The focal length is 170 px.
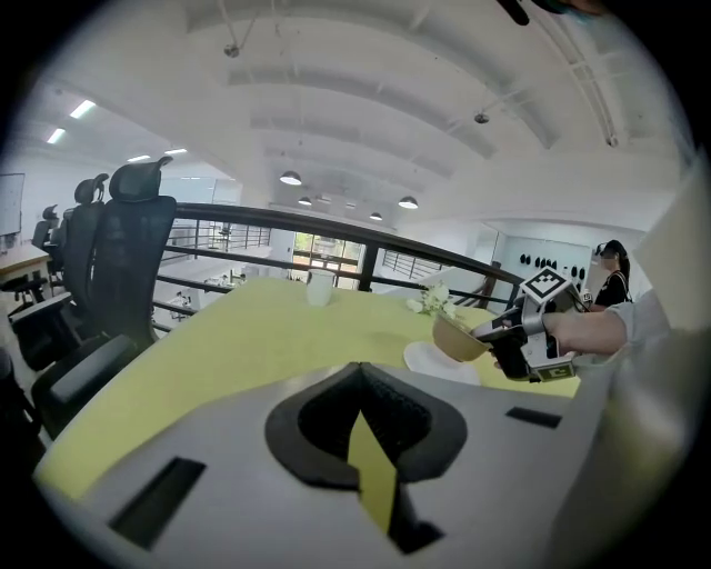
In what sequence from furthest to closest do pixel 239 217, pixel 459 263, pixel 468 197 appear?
pixel 468 197, pixel 459 263, pixel 239 217

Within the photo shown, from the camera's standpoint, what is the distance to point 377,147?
3.447m

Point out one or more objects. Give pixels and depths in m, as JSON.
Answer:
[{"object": "bowl", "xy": [456, 338], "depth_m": 0.237}, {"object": "plate", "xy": [436, 363], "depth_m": 0.290}]

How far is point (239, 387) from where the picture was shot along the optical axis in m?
0.161

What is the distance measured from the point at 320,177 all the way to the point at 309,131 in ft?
5.645

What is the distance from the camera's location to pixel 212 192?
3.681m

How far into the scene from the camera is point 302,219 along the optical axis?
0.681 metres

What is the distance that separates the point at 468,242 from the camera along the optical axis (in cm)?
365.1

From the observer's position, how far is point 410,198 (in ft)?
12.864

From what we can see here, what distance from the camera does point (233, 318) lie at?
0.297m

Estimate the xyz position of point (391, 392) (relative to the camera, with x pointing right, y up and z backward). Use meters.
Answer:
(0.018, -0.055, -0.075)

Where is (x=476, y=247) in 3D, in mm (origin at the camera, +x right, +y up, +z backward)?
(3072, 928, -3709)

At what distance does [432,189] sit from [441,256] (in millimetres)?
4947

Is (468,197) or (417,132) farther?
(468,197)

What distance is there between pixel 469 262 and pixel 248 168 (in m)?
5.640

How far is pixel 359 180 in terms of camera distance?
495.7 cm

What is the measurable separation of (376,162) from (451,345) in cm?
510.7

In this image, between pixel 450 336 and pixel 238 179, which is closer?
pixel 450 336
